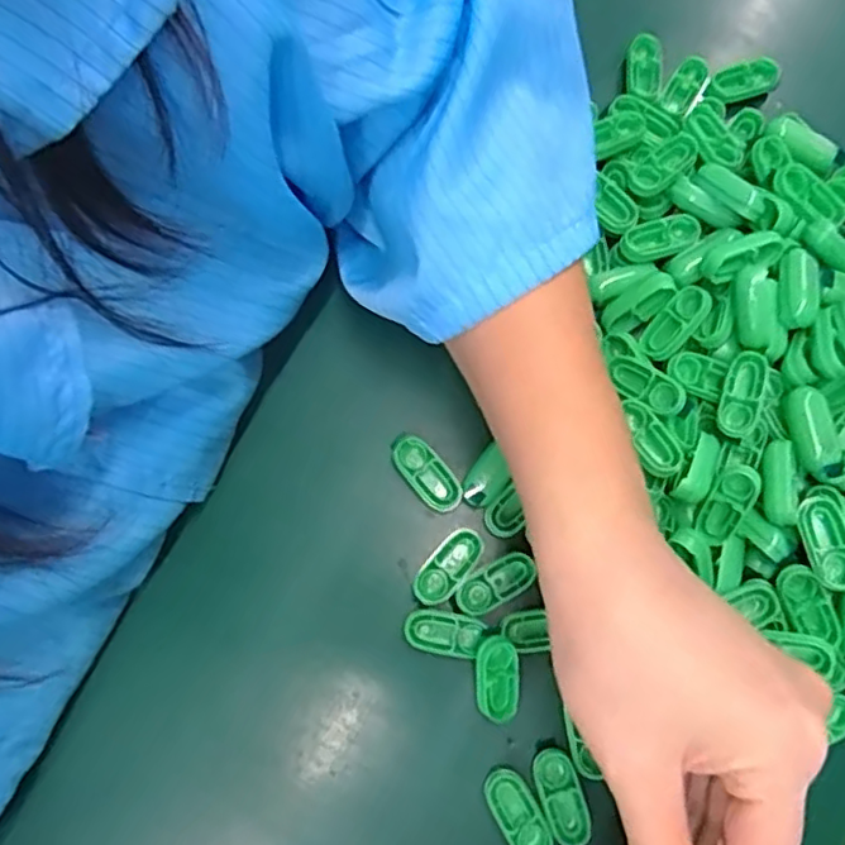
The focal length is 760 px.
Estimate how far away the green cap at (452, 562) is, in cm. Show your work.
Endpoints: (477, 532), (419, 603)
Actual span ~ 3.7 cm
Span in pixels = sqrt((477 - 419)**2 + (603 - 532)**2) = 92 px
Distance = focal length * actual span / span in pixels = 760 * 3.7 / 92 = 30.6 cm
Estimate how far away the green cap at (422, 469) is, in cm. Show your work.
Endpoints: (396, 438), (455, 508)
Actual span ~ 3.8 cm
Span in pixels = sqrt((455 - 396)**2 + (508 - 438)**2) = 92 px
Distance = focal length * actual span / span in pixels = 760 * 3.8 / 92 = 31.4 cm
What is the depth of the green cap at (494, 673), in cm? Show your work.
Endpoints: (497, 634), (497, 723)
Actual span ~ 3.4 cm
Span in pixels = 723 - 634 = 89 px
Distance = focal length * actual span / span in pixels = 760 * 3.4 / 89 = 29.0 cm
